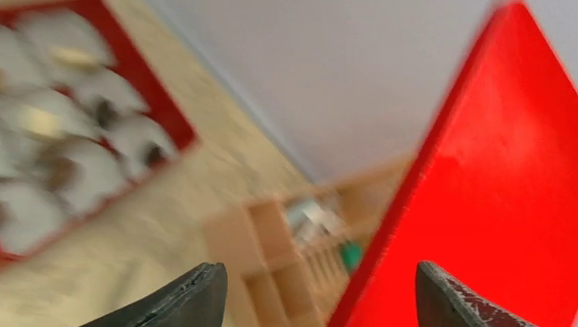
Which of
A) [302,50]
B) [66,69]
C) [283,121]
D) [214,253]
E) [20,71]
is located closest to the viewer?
[20,71]

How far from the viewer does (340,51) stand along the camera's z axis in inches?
25.23

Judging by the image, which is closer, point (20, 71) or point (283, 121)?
point (20, 71)

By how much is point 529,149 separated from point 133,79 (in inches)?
18.25

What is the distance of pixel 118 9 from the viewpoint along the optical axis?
62.6 cm

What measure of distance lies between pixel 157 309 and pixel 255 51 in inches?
24.40

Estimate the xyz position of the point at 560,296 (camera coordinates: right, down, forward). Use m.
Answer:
(0.181, 0.088, 0.267)

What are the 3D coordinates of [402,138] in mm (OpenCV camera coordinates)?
(185, -40, 700)

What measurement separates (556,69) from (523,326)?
23.9 cm

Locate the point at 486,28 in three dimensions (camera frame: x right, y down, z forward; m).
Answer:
(0.117, -0.080, 0.252)

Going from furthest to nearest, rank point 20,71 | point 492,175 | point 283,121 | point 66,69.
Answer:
point 283,121
point 66,69
point 20,71
point 492,175

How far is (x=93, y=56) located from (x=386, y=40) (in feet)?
1.204

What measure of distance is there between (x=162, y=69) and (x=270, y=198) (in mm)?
238

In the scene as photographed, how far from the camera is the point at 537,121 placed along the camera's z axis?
257mm

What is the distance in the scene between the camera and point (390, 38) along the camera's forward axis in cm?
60.3

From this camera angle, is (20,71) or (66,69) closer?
(20,71)

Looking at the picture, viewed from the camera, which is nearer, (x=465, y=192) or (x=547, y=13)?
(x=465, y=192)

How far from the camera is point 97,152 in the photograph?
506mm

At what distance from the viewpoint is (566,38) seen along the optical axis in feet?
1.731

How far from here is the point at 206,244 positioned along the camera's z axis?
57.8 cm

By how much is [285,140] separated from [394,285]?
1.943 feet

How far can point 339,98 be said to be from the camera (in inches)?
27.20

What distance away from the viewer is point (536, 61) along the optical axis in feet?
0.848
